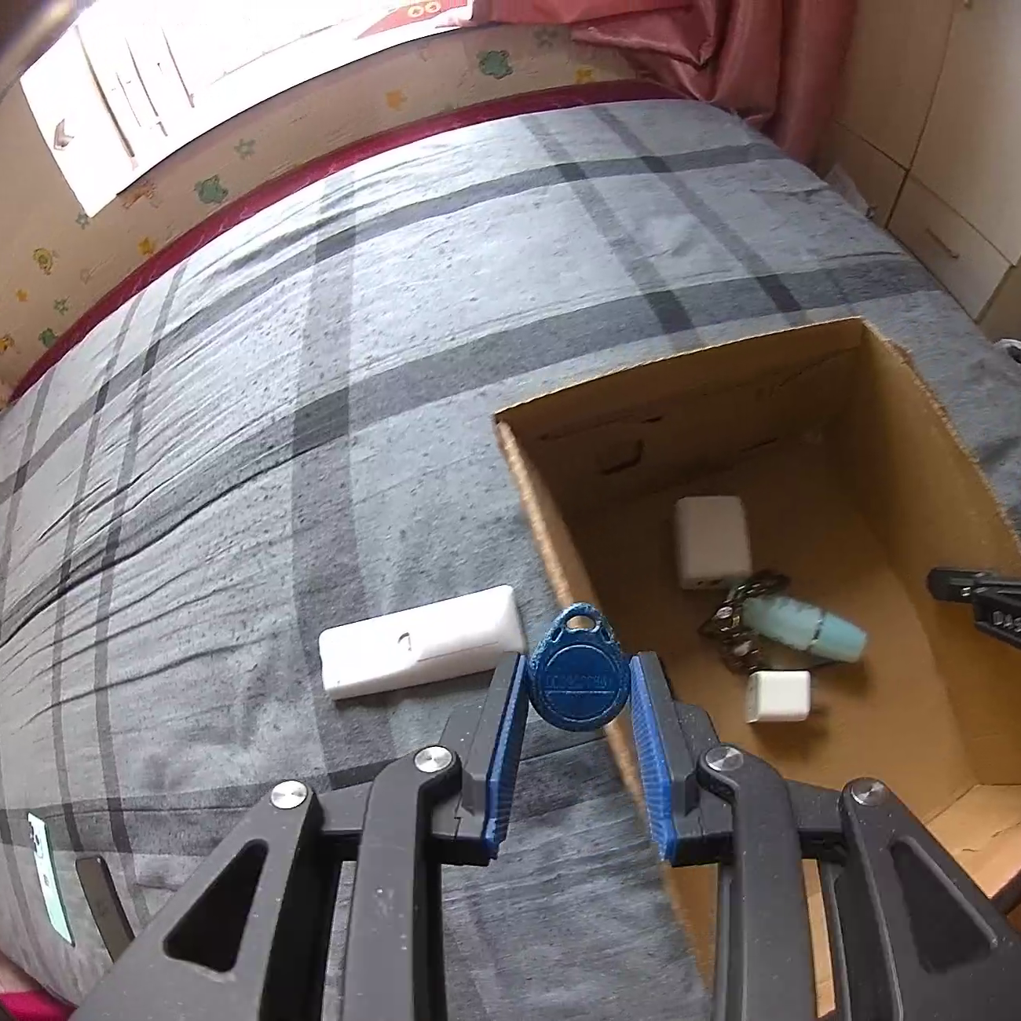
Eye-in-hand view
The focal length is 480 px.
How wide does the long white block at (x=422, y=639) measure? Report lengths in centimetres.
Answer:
4.5
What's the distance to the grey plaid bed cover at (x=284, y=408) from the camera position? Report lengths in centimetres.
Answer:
36.5
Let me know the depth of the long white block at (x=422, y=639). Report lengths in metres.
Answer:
0.267
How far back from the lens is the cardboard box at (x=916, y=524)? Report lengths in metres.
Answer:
0.240
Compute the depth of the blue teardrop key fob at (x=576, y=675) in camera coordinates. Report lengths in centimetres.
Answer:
11.8
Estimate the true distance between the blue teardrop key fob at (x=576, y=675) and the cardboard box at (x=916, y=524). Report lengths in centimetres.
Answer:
24.4
